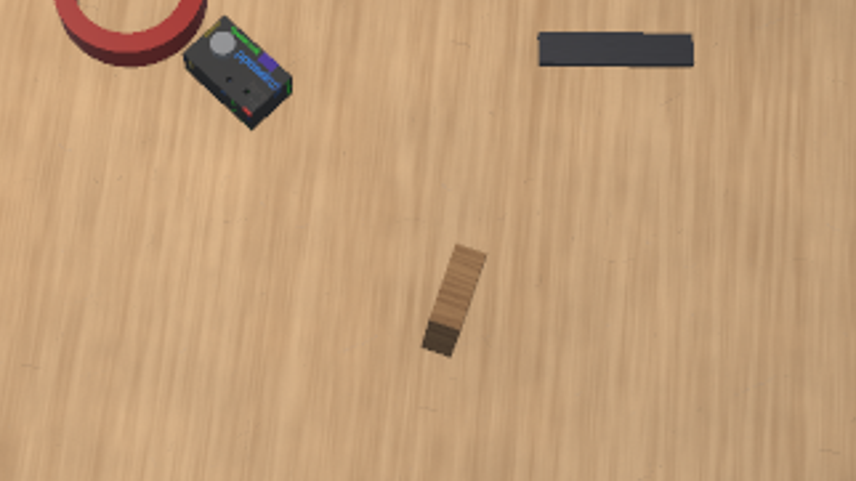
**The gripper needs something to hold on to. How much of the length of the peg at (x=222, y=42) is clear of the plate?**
about 0.8 centimeters

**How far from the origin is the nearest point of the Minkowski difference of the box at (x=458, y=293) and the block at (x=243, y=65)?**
about 16.4 centimeters

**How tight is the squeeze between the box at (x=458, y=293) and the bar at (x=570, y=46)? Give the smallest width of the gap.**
about 16.4 centimeters

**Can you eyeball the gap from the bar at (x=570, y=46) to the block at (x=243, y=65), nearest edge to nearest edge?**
about 16.9 centimeters

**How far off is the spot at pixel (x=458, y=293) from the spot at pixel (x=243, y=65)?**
about 22.2 centimeters

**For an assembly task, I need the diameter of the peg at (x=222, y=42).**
about 1.7 centimeters

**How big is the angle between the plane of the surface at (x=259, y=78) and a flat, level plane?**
about 2°

